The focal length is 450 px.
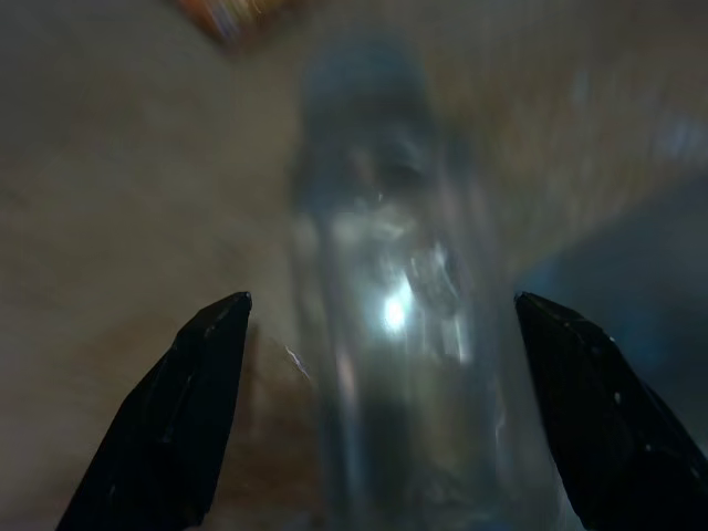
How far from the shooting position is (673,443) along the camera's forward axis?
0.064 metres

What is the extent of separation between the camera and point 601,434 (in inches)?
2.88

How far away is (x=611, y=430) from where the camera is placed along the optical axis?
7.1cm

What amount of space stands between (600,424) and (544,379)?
0.065ft

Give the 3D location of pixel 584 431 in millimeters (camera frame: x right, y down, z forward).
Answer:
(40, 30, 78)

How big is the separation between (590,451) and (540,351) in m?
0.024

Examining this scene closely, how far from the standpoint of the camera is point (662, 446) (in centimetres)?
6.4

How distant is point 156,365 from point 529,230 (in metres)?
0.122

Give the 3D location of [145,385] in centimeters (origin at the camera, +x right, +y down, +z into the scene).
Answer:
(-3.7, 2.1, 7.6)

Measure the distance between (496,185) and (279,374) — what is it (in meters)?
0.098

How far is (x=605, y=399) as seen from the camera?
7.3cm

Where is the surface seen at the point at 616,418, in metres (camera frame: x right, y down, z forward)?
(0.041, 0.025, 0.070)

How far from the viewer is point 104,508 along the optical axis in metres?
0.060

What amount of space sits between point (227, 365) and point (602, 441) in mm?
71

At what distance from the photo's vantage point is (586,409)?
0.254 ft

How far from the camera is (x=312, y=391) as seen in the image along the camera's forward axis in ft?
0.451

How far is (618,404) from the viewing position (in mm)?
71
